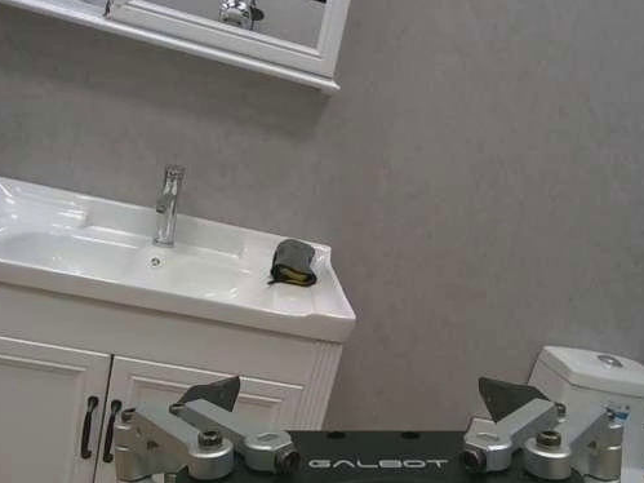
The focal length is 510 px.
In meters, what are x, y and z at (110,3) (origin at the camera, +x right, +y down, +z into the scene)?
(-0.424, -0.477, 1.038)

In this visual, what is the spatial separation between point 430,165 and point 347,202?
229 mm

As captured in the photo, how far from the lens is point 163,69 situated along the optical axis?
1.18 meters

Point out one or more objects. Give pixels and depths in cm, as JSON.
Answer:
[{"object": "white washbasin", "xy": [60, 236], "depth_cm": 110.9}, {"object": "white toilet", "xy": [599, 382], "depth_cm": 125.0}, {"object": "dark towel", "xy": [293, 261], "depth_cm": 114.5}]

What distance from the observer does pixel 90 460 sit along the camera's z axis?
86.0 centimetres

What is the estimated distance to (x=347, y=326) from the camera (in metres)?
0.86

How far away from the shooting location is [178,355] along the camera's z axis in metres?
0.84

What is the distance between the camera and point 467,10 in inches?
47.57

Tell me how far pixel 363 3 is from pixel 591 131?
0.67 metres

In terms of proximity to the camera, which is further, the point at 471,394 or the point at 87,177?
the point at 471,394

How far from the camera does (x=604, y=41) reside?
1.25 m

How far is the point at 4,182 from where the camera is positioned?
117.2 cm

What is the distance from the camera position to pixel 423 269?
1.34 m

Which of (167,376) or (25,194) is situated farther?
(25,194)

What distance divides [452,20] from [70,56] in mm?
881

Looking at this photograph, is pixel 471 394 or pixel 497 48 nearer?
pixel 497 48

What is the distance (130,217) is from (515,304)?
1037mm

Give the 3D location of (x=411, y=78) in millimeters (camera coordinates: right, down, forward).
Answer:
(216, -395, 1231)
